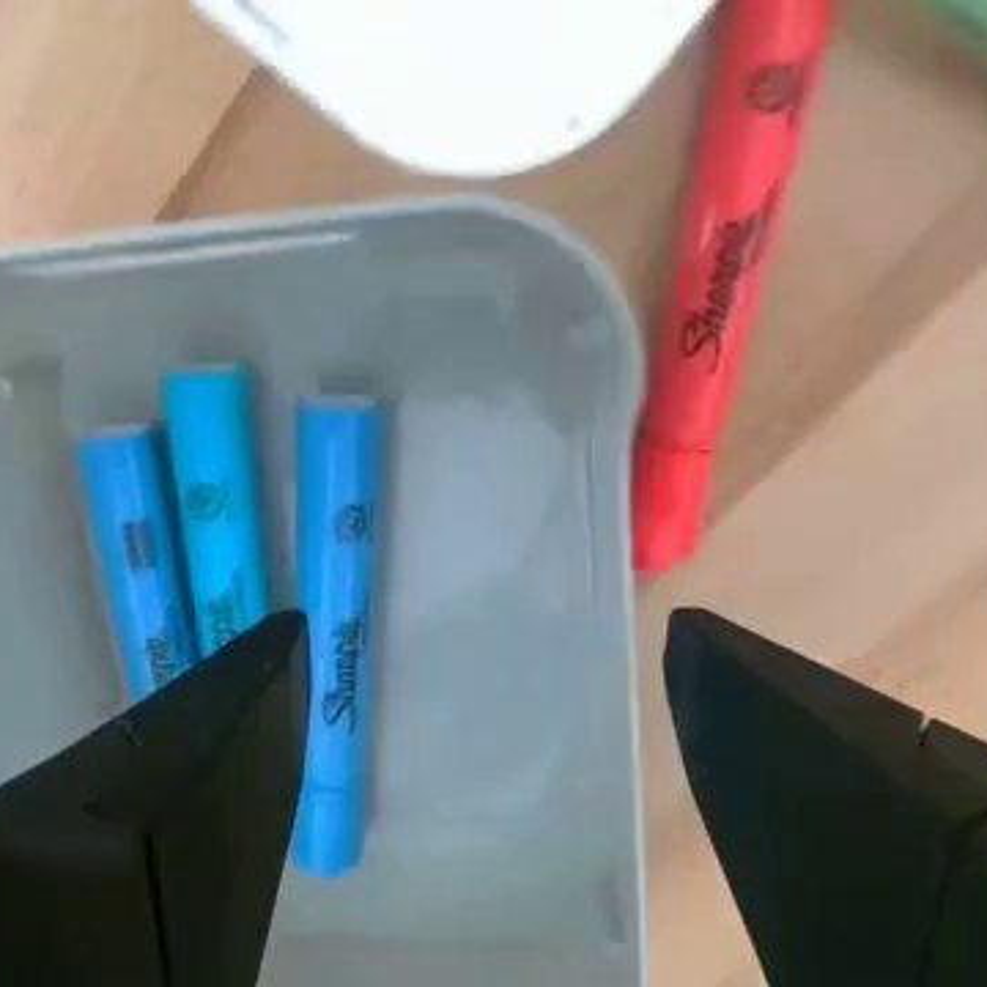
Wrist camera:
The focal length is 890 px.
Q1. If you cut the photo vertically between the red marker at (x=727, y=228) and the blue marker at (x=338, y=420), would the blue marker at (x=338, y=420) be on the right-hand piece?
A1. no

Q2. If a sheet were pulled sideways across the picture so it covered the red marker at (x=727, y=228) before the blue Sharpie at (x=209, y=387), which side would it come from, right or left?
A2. right

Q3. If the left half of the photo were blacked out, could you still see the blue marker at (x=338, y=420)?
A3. no

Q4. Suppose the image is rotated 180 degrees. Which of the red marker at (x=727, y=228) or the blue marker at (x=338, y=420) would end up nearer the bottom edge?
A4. the red marker

